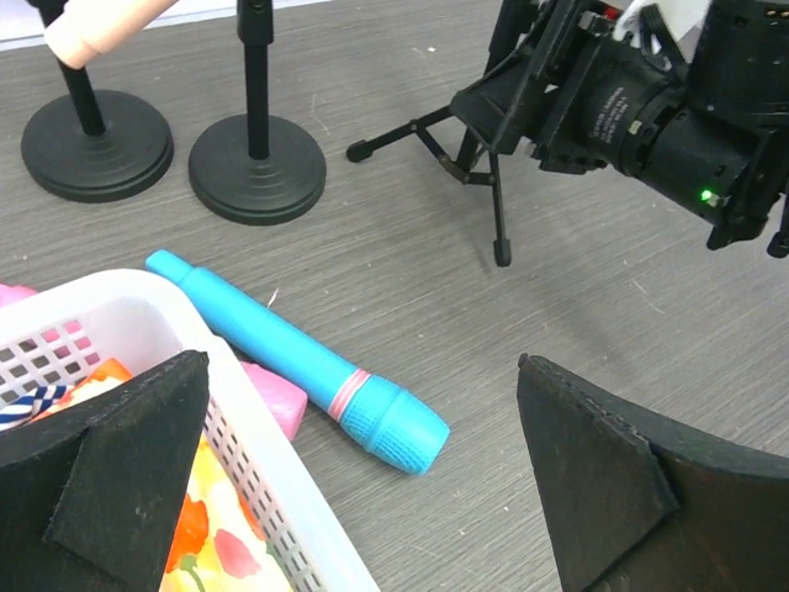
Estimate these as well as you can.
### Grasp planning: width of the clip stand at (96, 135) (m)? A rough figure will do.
0.11 metres

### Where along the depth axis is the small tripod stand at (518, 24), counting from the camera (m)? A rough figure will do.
0.34 metres

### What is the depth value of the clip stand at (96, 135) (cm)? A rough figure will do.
41 centimetres

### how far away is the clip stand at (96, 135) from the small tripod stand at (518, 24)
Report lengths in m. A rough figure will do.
0.32 metres

